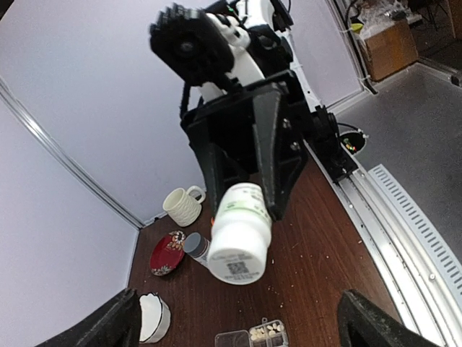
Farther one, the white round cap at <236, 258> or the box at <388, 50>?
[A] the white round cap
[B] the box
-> B
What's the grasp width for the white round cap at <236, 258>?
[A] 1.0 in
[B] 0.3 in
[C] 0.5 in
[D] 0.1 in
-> A
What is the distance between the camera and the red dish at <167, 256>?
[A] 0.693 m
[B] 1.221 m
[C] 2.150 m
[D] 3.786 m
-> A
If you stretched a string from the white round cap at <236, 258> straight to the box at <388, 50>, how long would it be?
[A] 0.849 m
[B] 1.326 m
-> A
